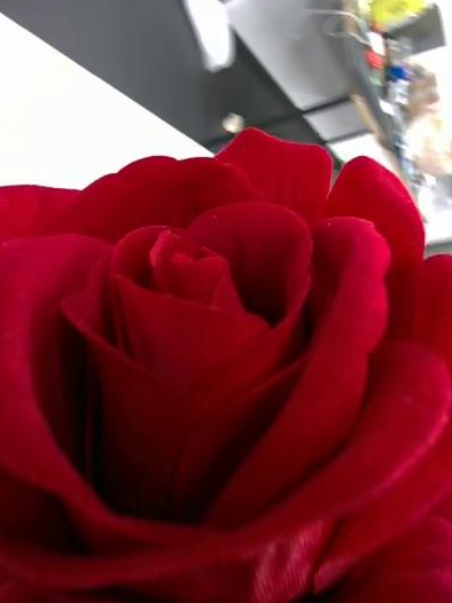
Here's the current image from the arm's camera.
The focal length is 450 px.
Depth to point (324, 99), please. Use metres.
roughly 2.88 meters
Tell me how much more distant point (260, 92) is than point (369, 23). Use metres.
roughly 0.66 meters
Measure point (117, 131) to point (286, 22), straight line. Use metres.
roughly 2.21 meters
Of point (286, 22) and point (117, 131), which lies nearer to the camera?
point (117, 131)
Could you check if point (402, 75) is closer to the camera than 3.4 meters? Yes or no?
yes
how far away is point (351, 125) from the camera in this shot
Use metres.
roughly 3.24 meters
